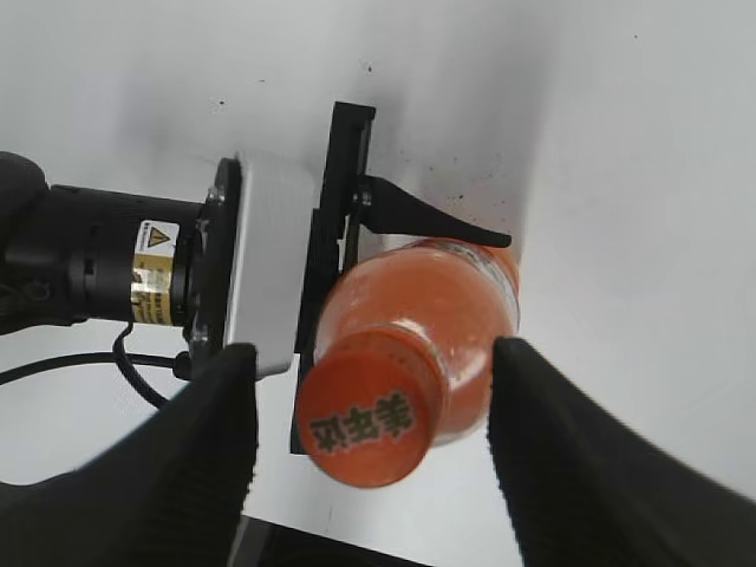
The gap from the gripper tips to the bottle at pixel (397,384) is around 0.6 cm.
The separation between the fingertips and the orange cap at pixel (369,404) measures 0.6 cm.
